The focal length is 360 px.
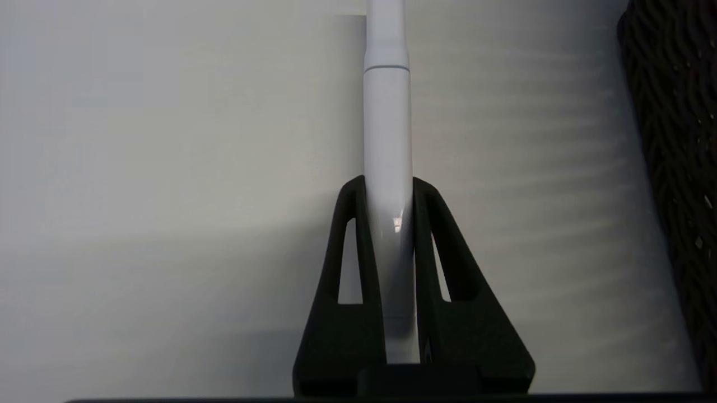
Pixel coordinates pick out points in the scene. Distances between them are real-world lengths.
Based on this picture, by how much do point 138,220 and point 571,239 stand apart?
17.1 cm

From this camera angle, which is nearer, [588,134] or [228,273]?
[228,273]

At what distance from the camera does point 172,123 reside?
136 millimetres

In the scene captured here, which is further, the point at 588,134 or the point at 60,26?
the point at 588,134

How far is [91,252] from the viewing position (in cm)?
12.4

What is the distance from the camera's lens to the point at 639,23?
0.153m

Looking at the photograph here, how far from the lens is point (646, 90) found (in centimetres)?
15.3

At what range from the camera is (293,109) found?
14.4 centimetres

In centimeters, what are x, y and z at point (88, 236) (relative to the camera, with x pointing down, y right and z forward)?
(1.1, -9.6, 12.5)

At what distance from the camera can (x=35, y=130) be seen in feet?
0.422

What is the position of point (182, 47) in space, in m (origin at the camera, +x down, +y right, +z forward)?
(-0.063, -0.072, 0.142)

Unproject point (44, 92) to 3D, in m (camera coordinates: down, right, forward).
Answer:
(-0.042, -0.117, 0.131)

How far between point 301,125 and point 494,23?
10.2 cm

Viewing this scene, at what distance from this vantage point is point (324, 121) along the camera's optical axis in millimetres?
145

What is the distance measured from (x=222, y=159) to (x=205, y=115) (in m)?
0.019

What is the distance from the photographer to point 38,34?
0.135m

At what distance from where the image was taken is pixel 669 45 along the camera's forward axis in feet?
0.451

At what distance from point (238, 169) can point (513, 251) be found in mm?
114

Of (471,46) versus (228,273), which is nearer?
(228,273)

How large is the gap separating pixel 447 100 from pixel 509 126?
30mm

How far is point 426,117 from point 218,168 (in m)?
0.086
